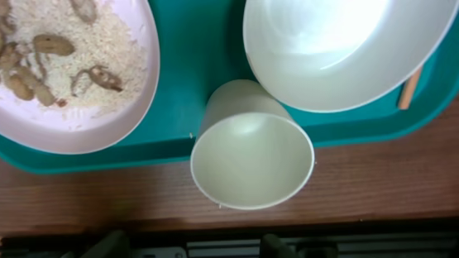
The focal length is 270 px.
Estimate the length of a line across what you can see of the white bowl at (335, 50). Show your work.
Physical span ≈ 11.0 cm
Opposite edges: (248, 56), (428, 56)
Apparent span = 428 - 248 = 180 px
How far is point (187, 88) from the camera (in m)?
0.233
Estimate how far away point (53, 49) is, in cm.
19.7
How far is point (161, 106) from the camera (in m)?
0.243
